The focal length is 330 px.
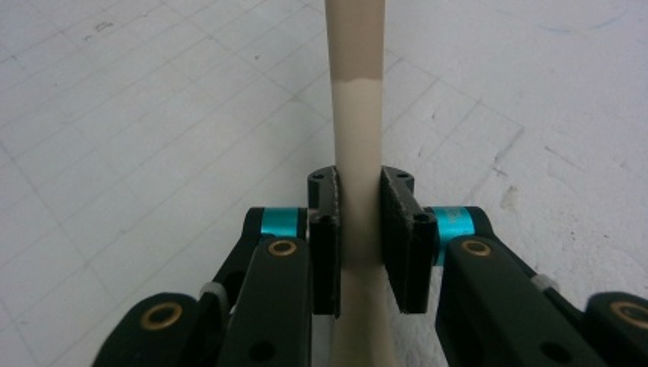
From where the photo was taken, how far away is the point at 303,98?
13.8 centimetres

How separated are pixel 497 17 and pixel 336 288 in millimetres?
158

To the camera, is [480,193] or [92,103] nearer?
[480,193]

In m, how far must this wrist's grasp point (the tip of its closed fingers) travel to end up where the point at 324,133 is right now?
0.032

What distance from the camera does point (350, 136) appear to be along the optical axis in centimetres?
8.9

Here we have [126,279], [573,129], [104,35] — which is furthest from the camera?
[104,35]

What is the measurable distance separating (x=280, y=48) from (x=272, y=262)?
120mm

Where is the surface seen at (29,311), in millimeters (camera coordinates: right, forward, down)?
(-89, 100, 39)

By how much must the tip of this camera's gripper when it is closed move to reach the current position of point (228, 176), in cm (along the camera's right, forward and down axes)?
(-4.3, 0.9, -0.9)

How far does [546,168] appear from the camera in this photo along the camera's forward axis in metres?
0.120

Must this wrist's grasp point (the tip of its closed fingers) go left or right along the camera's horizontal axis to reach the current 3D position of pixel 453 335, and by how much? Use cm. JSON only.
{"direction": "right", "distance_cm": 1.7}

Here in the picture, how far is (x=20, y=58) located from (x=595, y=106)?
25.3 cm

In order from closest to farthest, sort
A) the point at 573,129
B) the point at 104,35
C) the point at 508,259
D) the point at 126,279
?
the point at 508,259 → the point at 126,279 → the point at 573,129 → the point at 104,35

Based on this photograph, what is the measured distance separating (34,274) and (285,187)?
0.084 metres

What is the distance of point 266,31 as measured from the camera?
15.9cm

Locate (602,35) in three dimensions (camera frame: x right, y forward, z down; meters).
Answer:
(0.130, 0.153, -0.068)

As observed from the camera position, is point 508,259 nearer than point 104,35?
Yes

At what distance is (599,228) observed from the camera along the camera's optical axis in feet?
0.356

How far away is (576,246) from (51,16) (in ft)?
0.830

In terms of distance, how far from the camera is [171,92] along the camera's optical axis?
0.465 ft

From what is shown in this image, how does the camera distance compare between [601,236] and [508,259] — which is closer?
[508,259]

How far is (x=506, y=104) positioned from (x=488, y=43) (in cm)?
3.7

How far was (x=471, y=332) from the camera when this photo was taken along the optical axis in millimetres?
61

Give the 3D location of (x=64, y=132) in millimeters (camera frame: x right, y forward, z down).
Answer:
(-104, 132, -20)

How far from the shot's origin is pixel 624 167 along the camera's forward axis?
0.392ft

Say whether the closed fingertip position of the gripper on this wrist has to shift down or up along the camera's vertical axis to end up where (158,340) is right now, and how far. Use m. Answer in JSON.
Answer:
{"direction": "down", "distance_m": 0.017}

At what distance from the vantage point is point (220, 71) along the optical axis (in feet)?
0.483
